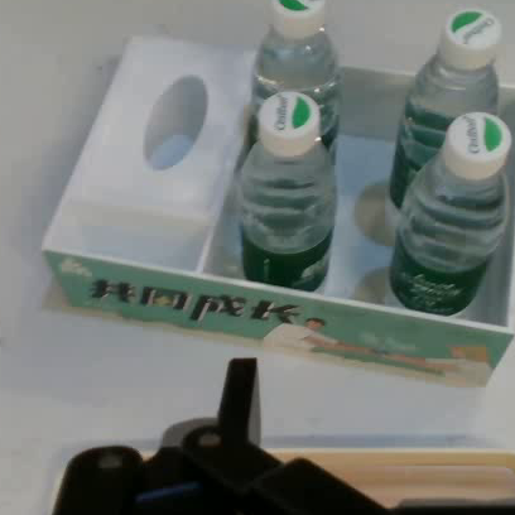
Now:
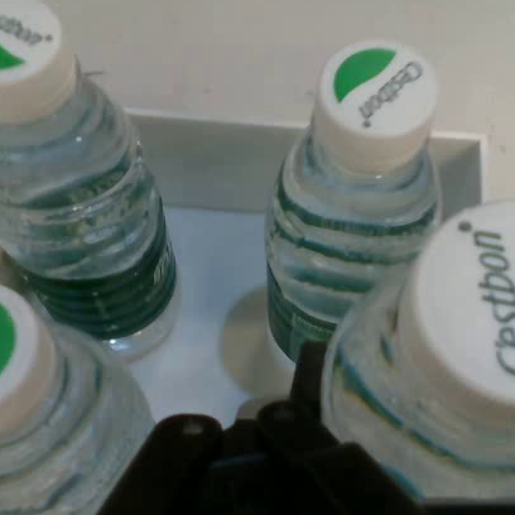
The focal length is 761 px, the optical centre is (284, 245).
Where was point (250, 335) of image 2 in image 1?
[374, 207]
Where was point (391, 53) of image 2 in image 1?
[480, 14]
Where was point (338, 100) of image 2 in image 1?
[453, 32]
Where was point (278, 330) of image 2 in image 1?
[397, 189]
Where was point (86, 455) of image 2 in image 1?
[319, 188]
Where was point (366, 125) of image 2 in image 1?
[465, 43]
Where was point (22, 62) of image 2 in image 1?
[307, 8]
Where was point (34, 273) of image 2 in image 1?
hidden
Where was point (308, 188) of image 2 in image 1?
[430, 83]
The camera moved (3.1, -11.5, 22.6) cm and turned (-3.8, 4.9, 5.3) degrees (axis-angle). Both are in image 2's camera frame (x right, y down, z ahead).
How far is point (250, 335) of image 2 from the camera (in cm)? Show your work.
Match in image 1: (374, 207)
Lens distortion: small
With the camera's turn undone = (374, 207) rotated by (3.8, -4.9, -5.3) degrees = (303, 151)
Disparity in y = 151 - 335 = -184 px
Pixels from centre = 151 - 245 = -94 px
Depth = (focal length * move down - pixels from centre * move ahead) / disparity = (761 * (-11.5) - (-94) * 22.6) / (-184) = (-8751.5 - (-2124.4)) / (-184) = -6627.1 / (-184) = 36.0 cm
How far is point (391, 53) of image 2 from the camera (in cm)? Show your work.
Match in image 1: (480, 14)
Lens distortion: small
With the camera's turn undone = (480, 14) rotated by (3.8, -4.9, -5.3) degrees = (391, -52)
Disparity in y = -52 - 53 = -105 px
Pixels from centre = -52 - 245 = -297 px
Depth = (focal length * move down - pixels from centre * move ahead) / disparity = (761 * (-11.5) - (-297) * 22.6) / (-105) = (-8751.5 - (-6712.2)) / (-105) = -2039.3 / (-105) = 19.4 cm
